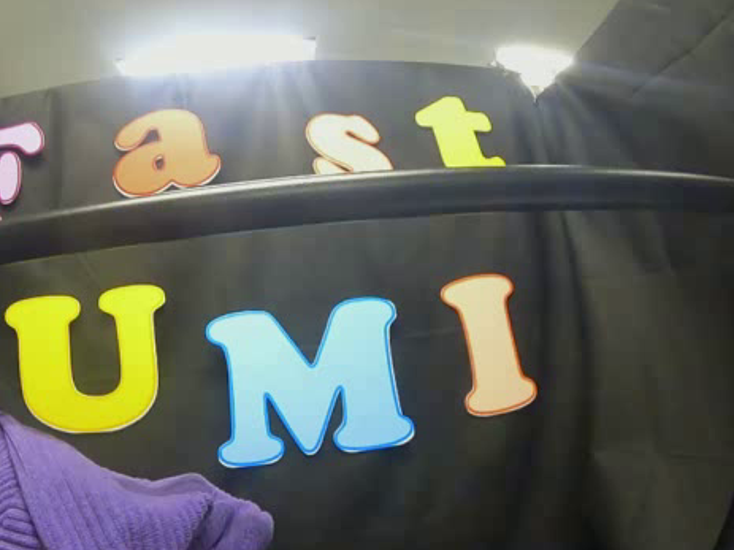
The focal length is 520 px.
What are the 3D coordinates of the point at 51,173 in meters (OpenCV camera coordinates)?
(-0.655, -0.275, 0.933)

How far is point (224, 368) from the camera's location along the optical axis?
912 mm

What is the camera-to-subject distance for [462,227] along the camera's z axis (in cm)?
112.8

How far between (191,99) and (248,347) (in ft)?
2.183

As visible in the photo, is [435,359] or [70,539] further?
[435,359]

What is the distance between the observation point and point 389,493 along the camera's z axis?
0.917 meters

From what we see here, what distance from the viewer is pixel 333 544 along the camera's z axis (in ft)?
2.821

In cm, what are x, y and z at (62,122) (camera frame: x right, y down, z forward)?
(-65.4, -42.9, 97.8)

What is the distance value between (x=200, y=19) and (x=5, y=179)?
2.048 meters

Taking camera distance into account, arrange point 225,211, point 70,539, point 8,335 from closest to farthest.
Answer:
1. point 70,539
2. point 225,211
3. point 8,335

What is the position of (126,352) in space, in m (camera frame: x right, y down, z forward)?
(-0.455, 0.168, 0.878)

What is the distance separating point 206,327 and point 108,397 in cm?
24.8

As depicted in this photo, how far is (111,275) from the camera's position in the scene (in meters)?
0.913

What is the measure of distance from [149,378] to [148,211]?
2.626 ft

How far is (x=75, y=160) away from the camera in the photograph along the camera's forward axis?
0.958 m

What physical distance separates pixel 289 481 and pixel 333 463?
3.59 inches

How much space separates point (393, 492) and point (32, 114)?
1.238m

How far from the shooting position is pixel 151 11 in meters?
2.240

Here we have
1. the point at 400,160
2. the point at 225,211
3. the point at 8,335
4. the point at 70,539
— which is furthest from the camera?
the point at 400,160

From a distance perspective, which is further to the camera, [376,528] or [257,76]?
[257,76]

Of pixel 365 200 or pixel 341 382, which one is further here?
pixel 341 382

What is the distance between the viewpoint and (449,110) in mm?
1236

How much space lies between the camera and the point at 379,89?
4.008ft
